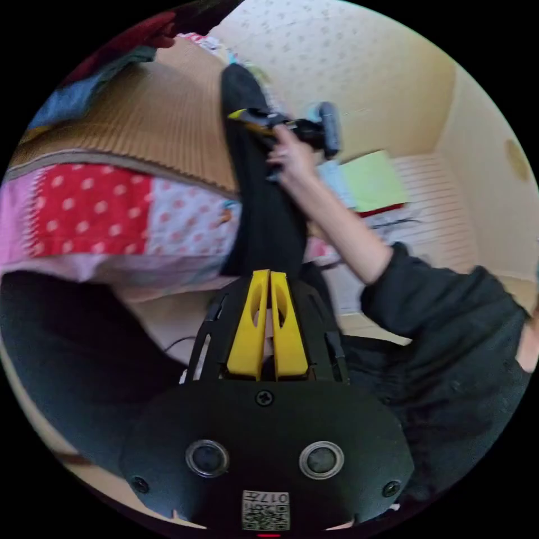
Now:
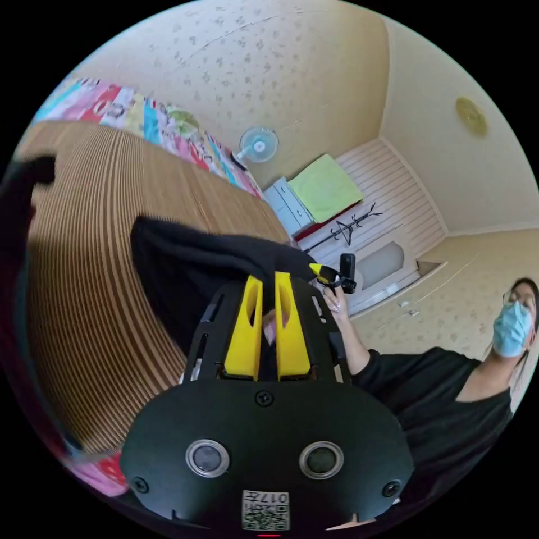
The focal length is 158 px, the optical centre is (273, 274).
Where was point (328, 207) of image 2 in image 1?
[374, 200]
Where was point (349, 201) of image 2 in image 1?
[394, 201]
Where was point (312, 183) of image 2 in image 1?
[363, 173]
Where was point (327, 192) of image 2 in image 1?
[376, 185]
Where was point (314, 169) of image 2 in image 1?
[369, 161]
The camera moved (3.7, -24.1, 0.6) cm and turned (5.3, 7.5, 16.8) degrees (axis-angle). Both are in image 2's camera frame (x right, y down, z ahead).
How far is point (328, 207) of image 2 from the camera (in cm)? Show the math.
Same point in image 1: (374, 200)
Lens distortion: too large to triangulate
Depth by eye ≈ 207.5 cm
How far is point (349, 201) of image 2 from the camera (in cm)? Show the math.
Same point in image 1: (394, 201)
Lens distortion: too large to triangulate
Depth by eye ≈ 195.4 cm
